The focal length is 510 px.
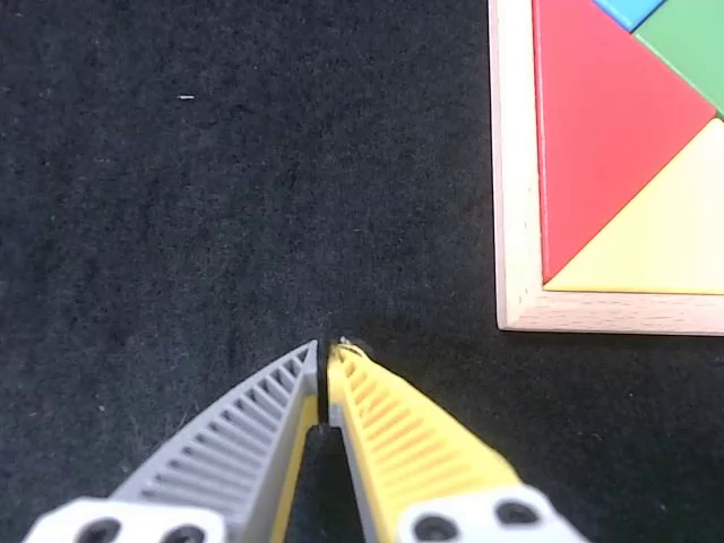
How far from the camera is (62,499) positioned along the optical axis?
13.9cm

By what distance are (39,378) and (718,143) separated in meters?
0.197

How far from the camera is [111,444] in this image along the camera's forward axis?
0.461 ft

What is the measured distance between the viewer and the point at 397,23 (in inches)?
5.93

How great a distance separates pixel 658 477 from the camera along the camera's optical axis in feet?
0.444

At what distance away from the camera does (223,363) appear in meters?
0.142

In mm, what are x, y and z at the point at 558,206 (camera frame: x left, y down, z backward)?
(-56, -16, -138)

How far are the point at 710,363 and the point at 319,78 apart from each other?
0.437 ft

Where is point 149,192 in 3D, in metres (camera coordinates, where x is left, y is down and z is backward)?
(0.057, -0.021, -0.148)

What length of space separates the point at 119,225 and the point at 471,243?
0.326 feet

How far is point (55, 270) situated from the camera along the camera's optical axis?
0.479 feet

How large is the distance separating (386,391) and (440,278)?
1.77 inches

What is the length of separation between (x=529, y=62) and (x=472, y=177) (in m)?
0.035

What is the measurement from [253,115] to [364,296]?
6.1 centimetres

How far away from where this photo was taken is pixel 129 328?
14.4 cm

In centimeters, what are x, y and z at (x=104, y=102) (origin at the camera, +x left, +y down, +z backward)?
(7.2, -4.8, -15.1)

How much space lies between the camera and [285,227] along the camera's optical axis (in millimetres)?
145

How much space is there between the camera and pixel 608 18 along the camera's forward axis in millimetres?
143
